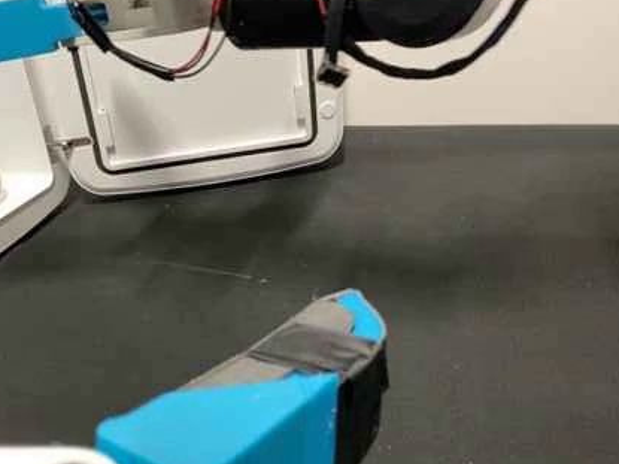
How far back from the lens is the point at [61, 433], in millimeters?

337 millimeters

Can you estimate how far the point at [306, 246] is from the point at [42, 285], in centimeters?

20.0 centimeters

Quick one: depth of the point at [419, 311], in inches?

16.6 inches

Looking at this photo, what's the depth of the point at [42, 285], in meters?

0.481 meters

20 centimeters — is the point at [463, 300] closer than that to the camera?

no

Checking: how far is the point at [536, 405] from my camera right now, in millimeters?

342 millimeters

